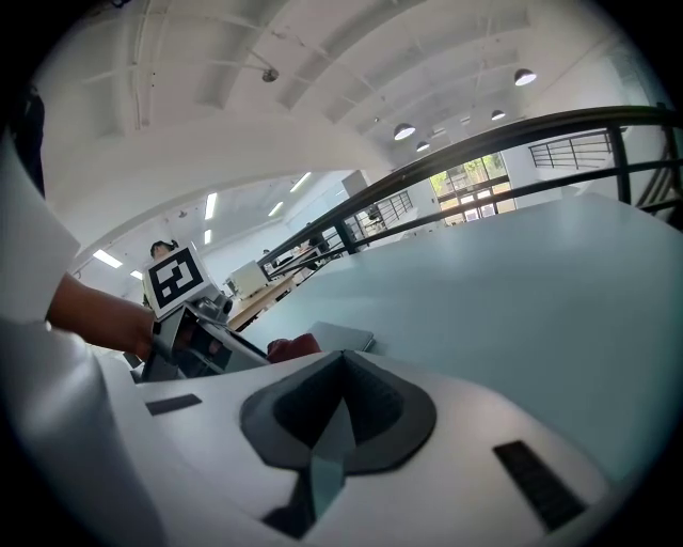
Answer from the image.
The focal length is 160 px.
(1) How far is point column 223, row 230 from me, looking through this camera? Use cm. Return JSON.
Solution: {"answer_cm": 502.5}
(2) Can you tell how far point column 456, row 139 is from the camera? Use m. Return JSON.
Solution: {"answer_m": 3.932}
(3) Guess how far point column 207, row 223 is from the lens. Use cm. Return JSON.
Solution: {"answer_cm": 432.3}
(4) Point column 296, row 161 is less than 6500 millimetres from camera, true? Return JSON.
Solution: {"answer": true}
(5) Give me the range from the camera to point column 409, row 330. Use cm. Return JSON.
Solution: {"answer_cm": 21.2}
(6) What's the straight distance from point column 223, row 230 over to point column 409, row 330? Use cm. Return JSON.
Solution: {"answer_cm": 674.7}
